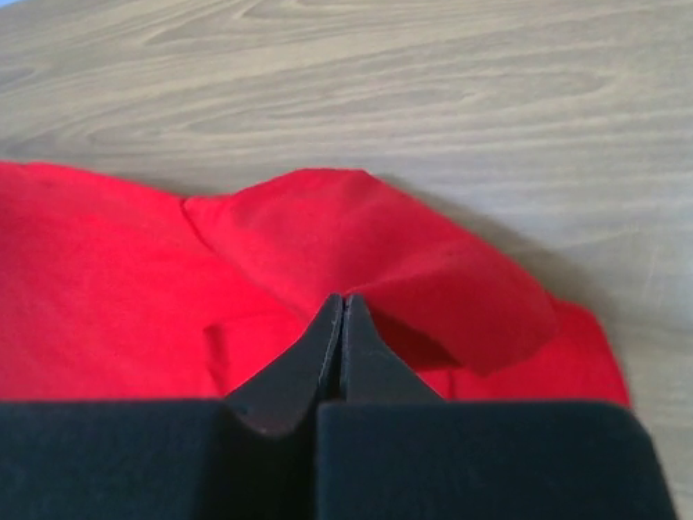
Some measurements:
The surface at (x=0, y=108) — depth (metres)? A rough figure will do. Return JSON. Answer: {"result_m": 0.52}
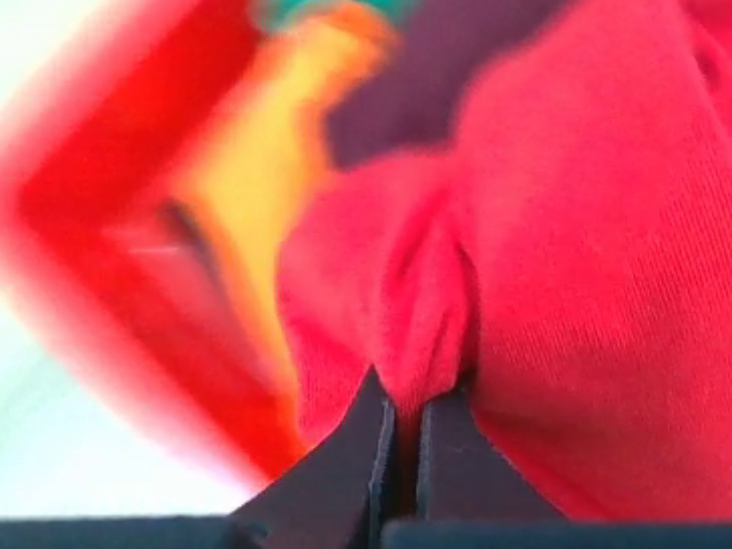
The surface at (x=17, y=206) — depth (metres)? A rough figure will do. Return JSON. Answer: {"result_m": 0.27}
